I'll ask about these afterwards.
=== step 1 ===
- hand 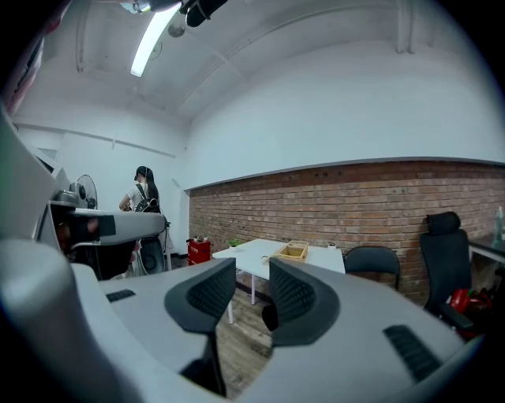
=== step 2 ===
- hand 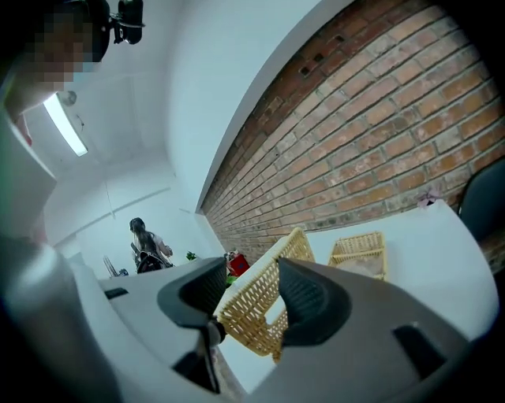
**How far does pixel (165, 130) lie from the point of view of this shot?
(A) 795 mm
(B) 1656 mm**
(B) 1656 mm

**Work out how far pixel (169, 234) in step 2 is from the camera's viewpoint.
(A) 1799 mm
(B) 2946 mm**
(A) 1799 mm

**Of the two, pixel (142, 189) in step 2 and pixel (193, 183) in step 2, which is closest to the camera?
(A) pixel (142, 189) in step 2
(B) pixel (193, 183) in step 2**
(B) pixel (193, 183) in step 2

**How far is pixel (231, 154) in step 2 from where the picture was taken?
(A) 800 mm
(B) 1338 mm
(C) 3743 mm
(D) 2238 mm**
(A) 800 mm

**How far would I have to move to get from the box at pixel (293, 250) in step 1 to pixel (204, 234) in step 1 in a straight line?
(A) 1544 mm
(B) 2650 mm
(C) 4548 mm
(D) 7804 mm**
(A) 1544 mm

